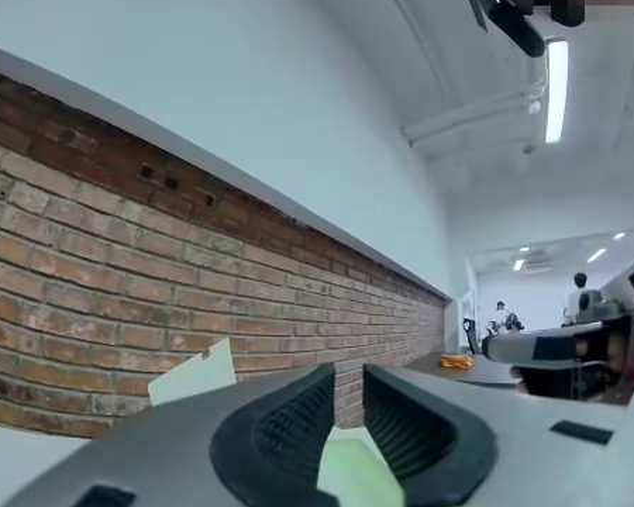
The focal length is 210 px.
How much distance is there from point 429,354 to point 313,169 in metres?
2.080

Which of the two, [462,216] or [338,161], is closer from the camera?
[338,161]

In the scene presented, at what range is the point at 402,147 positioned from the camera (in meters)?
1.705

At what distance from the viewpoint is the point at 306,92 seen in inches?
31.91

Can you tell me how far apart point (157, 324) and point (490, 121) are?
2595 mm

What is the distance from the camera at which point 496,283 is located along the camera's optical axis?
4.282 m

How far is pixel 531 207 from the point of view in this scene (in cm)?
207.6

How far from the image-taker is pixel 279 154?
671 mm

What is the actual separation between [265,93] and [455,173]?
294.4cm

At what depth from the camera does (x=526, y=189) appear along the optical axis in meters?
2.172

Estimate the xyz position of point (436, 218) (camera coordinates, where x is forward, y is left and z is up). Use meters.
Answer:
(2.280, -1.415, 0.429)

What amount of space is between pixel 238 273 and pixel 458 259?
3.108 meters

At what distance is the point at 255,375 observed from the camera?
637 millimetres

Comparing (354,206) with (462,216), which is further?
(462,216)

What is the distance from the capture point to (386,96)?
1.667 m

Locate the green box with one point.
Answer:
[358,492]

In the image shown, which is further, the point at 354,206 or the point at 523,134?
the point at 523,134

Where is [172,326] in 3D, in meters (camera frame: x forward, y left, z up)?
(0.501, 0.384, -0.185)
